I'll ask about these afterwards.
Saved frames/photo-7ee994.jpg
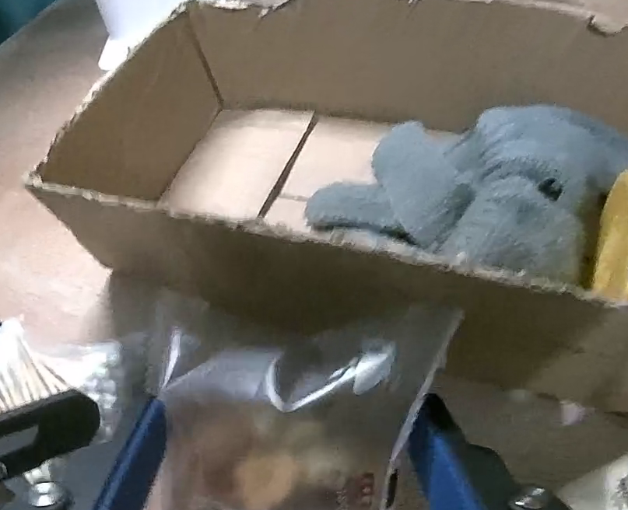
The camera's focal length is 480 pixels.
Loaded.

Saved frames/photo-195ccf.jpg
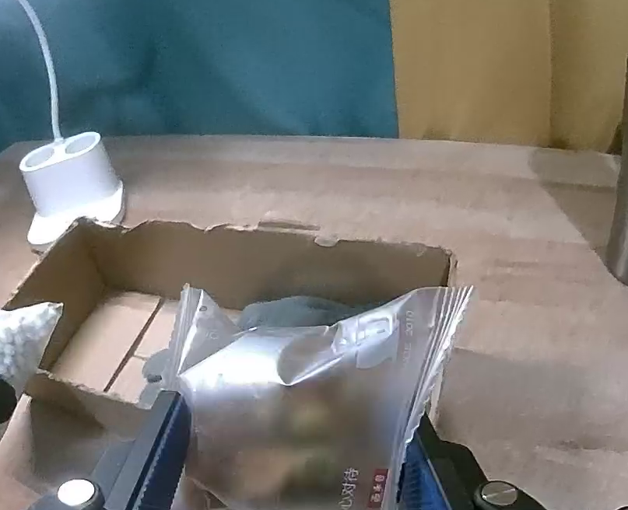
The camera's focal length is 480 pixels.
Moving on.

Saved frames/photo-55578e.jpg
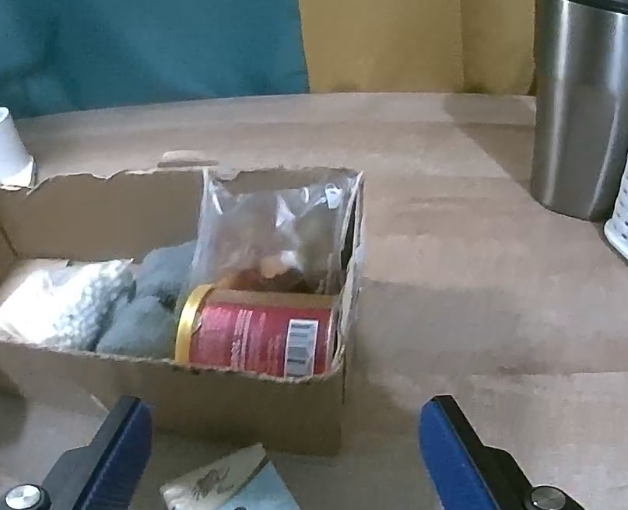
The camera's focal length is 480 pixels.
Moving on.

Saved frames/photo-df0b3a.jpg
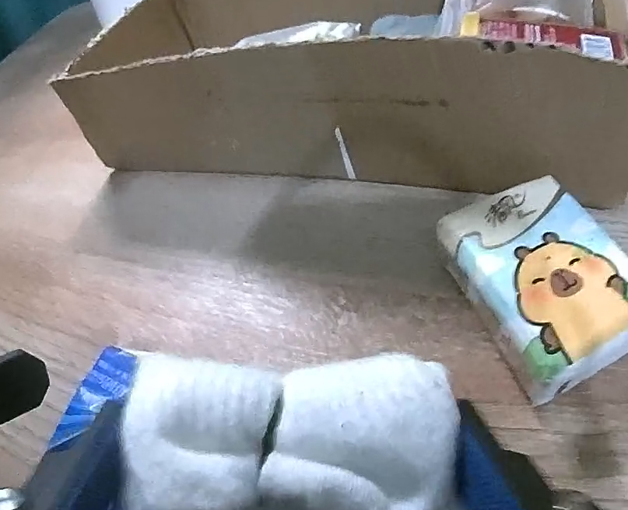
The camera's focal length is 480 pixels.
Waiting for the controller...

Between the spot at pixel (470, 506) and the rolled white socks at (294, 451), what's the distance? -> Measured in 3D, the distance from the spot at pixel (470, 506) to the rolled white socks at (294, 451) is 1.6 inches.
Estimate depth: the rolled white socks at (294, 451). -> Relative to the camera, the rolled white socks at (294, 451) sit at a depth of 3.7 inches.
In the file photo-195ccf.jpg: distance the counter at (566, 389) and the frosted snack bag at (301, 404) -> The segment joining the counter at (566, 389) and the frosted snack bag at (301, 404) has a length of 8.2 inches.
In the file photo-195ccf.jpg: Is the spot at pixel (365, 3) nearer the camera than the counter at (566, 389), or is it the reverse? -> In the depth comparison of the spot at pixel (365, 3) and the counter at (566, 389), the closer one is the counter at (566, 389).
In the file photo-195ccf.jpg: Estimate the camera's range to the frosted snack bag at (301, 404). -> From the lens, the frosted snack bag at (301, 404) is about 4.1 inches away.
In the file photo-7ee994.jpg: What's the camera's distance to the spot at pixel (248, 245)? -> In camera coordinates, the spot at pixel (248, 245) has a depth of 4.7 inches.
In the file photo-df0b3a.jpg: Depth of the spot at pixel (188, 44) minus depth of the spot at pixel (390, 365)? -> The extra depth of the spot at pixel (188, 44) over the spot at pixel (390, 365) is 7.3 inches.
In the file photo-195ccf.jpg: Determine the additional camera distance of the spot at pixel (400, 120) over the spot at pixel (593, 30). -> The offset in depth of the spot at pixel (400, 120) relative to the spot at pixel (593, 30) is 5.0 inches.
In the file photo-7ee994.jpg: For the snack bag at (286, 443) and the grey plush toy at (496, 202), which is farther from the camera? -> Between the snack bag at (286, 443) and the grey plush toy at (496, 202), the more distant from the lens is the grey plush toy.
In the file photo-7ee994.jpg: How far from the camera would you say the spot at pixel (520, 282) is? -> Seen from the camera, the spot at pixel (520, 282) lies at a depth of 3.5 inches.
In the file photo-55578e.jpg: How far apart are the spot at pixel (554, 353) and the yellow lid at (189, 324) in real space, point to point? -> The direct distance between the spot at pixel (554, 353) and the yellow lid at (189, 324) works out to 7.1 inches.
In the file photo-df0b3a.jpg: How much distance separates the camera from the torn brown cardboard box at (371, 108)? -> From where the picture was taken, the torn brown cardboard box at (371, 108) is about 6.3 inches away.
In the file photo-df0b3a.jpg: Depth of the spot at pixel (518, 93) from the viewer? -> The camera's distance to the spot at pixel (518, 93) comes out to 5.3 inches.
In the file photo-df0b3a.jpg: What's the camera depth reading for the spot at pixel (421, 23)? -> Relative to the camera, the spot at pixel (421, 23) sits at a depth of 8.0 inches.
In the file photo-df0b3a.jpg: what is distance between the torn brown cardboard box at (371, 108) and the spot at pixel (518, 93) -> Taking depth into account, the torn brown cardboard box at (371, 108) and the spot at pixel (518, 93) are 2.0 inches apart.
